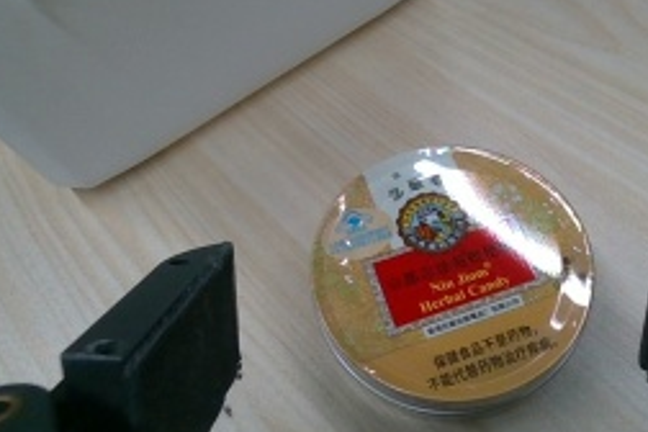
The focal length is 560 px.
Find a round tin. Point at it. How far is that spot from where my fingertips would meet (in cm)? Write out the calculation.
Where the fingertips would meet: pixel (429, 266), depth: about 11.2 cm
Round tin: pixel (456, 261), depth: about 13.9 cm
Forward = object depth - fingertip depth = 13.9 - 11.2 = 2.7 cm
Right of the fingertips: about 0.9 cm
Down from the fingertips: about 0.0 cm
Total distance = sqrt(forward^2 + right^2 + down^2) = sqrt(2.7^2 + 0.9^2 + 0.0^2) = 2.8 cm
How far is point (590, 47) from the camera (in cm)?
20.1
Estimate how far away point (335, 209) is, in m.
0.148
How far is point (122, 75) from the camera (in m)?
0.155
